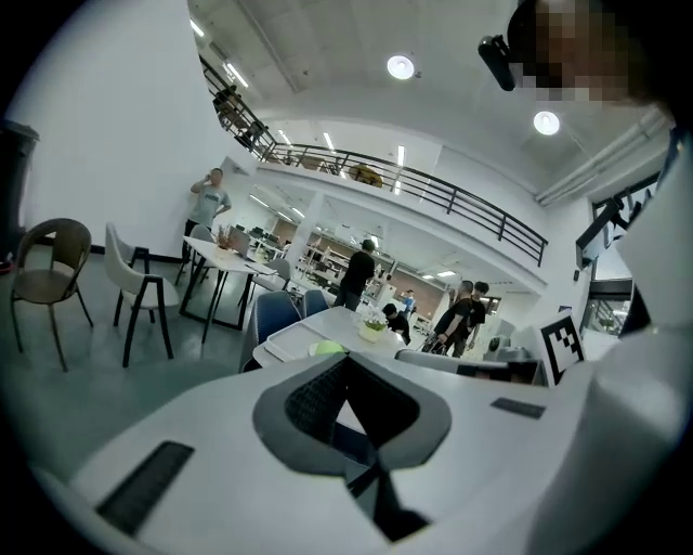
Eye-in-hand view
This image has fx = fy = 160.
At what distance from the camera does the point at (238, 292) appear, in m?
2.44 m, roughly.
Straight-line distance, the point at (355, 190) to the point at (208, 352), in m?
It comes to 3.57 m.
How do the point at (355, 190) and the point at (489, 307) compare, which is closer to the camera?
The point at (355, 190) is in front.
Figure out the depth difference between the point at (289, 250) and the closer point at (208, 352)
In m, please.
Looks like 2.41 m.
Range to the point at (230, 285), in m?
The camera is 2.47 m from the point at (230, 285).
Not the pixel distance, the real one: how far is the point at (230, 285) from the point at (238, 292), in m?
I'd say 0.23 m.
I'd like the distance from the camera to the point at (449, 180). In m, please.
Roughly 3.15 m.
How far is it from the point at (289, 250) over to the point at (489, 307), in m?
Roughly 5.94 m in a straight line.
